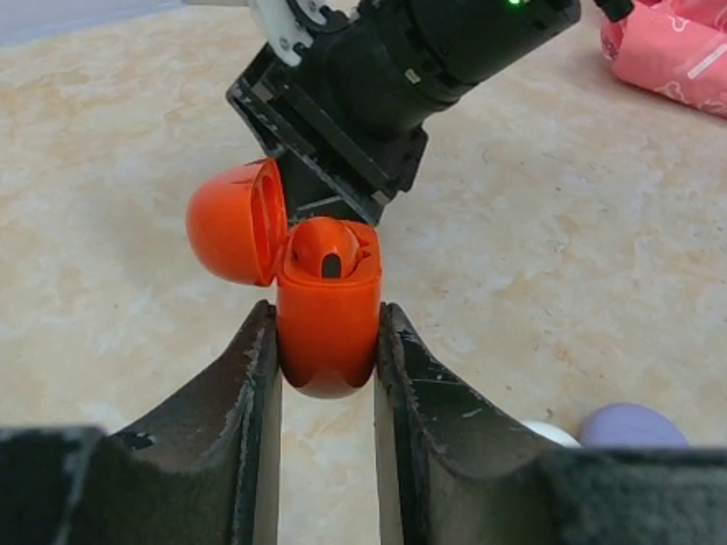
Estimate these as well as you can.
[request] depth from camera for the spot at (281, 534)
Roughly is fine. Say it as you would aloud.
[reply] Two hundred seventy-three millimetres.
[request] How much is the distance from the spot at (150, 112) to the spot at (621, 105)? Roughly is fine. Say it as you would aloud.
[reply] Three hundred ninety-four millimetres.
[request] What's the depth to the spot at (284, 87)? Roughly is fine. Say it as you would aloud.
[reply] Two hundred eighty-three millimetres.
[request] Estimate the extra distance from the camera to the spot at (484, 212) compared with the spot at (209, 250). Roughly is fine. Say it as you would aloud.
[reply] Three hundred fifteen millimetres.
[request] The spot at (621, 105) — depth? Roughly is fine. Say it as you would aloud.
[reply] Five hundred fifty-four millimetres.
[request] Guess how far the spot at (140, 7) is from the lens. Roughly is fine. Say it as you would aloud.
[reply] Five hundred ninety-eight millimetres.
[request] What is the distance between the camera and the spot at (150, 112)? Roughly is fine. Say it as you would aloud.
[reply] Four hundred eighty millimetres.
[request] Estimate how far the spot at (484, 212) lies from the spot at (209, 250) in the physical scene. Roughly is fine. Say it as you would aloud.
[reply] Three hundred thirty-six millimetres.
